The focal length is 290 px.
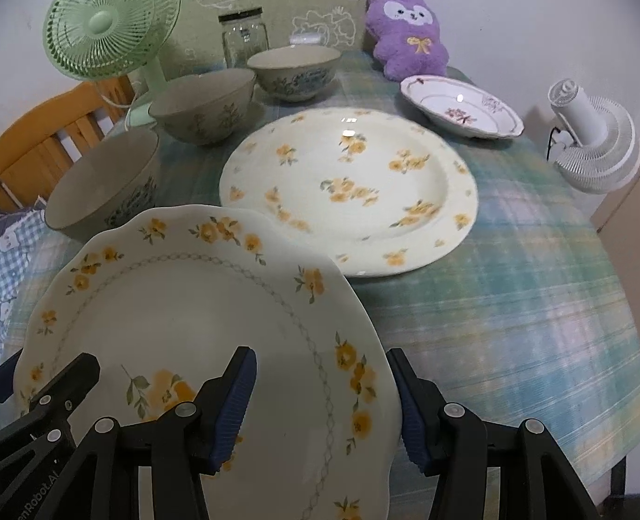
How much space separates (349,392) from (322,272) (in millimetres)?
49

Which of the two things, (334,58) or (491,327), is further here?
(334,58)

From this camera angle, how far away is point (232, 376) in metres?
0.093

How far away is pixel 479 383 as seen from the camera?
0.149 meters

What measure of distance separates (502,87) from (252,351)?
2.578 feet

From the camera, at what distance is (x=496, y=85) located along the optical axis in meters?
0.511

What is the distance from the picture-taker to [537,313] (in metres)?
0.172

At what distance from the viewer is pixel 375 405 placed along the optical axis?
0.296 feet

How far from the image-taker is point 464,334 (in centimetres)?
16.9

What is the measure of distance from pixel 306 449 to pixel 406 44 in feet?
1.715

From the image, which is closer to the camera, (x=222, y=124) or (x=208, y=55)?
(x=222, y=124)

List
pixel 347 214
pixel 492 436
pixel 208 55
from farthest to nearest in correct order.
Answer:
1. pixel 208 55
2. pixel 347 214
3. pixel 492 436

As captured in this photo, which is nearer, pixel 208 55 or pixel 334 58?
pixel 334 58

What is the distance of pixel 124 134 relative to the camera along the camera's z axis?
21.4 centimetres

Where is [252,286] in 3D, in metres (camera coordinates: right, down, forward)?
(-0.032, 0.012, 0.134)

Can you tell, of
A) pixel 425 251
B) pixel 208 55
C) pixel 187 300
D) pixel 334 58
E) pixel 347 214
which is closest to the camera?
pixel 187 300

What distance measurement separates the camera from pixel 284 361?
0.395 feet

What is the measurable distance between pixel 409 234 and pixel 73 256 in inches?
12.74

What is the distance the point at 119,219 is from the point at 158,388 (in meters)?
0.133

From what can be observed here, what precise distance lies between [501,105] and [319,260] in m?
0.401

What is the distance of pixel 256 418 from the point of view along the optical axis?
11.4 centimetres

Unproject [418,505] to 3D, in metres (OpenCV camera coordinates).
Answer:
(0.056, 0.137, 0.110)

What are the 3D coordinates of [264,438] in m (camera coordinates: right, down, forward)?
(-0.025, 0.080, 0.110)
